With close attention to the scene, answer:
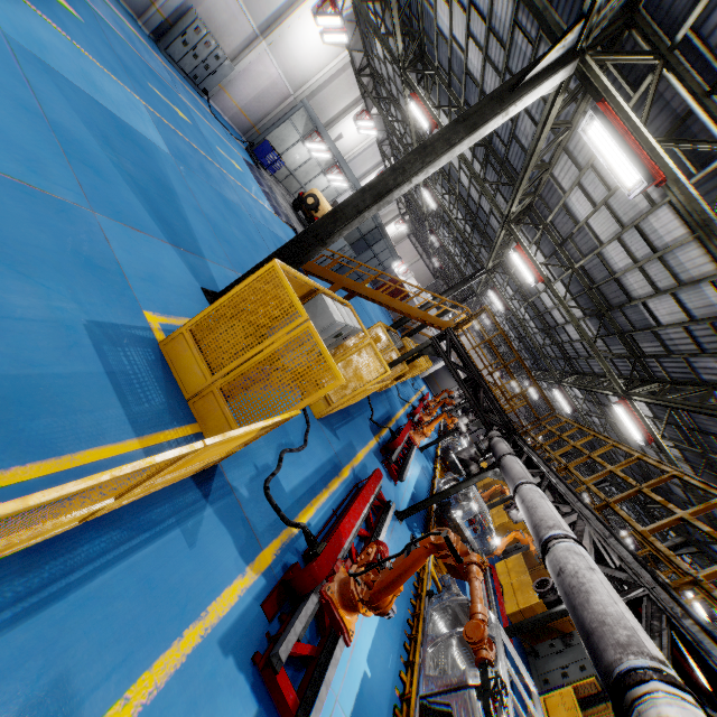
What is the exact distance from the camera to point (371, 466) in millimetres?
10688

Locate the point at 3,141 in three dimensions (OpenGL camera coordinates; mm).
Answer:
(-4876, 2981, -4930)

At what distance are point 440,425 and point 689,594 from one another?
17.4m

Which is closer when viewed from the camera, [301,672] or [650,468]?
[301,672]

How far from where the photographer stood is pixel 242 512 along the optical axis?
507 cm

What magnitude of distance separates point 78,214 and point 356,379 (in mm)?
6035

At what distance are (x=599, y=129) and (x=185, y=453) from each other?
7.82m

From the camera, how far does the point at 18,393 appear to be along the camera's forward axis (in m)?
3.37

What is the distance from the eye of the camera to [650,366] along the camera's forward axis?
12273 millimetres

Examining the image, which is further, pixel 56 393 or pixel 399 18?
pixel 399 18

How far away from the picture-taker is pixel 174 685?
3.20m

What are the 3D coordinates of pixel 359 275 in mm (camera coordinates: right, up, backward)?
(43, 6341, -27234)

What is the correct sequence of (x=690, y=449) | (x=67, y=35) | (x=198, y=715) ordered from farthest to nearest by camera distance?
(x=690, y=449), (x=67, y=35), (x=198, y=715)

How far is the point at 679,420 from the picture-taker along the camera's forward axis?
12.2 m

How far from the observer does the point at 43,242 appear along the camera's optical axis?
4.58m

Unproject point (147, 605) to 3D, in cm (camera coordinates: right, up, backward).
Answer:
(-198, -231, -335)

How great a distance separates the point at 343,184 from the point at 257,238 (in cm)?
1721

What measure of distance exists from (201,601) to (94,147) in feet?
26.4

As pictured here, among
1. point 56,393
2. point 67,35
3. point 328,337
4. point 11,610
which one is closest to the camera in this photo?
point 11,610

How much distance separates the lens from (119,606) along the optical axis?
10.3 ft

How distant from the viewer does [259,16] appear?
17.1 meters

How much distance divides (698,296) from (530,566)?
53.3ft

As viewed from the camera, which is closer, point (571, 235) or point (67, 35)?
point (67, 35)
